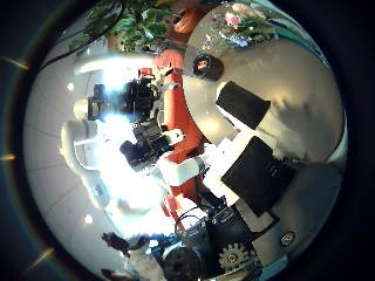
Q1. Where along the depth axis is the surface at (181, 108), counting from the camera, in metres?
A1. 1.038 m, roughly.

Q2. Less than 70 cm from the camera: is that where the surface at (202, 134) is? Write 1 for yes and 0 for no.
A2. 0

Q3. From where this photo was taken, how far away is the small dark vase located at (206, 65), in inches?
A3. 10.9 in, roughly.

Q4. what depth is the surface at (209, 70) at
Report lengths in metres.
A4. 0.277 m from the camera.

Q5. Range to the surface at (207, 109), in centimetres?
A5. The surface at (207, 109) sits about 43.0 cm away.

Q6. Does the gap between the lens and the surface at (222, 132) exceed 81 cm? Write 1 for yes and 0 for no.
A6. 0

